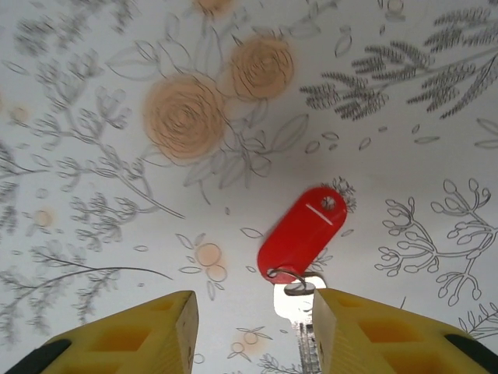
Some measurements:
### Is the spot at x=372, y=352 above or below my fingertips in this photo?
below

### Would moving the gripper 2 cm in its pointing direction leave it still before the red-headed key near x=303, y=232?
yes

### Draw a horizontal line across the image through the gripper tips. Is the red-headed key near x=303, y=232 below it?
no

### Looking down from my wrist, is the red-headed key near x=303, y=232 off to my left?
no

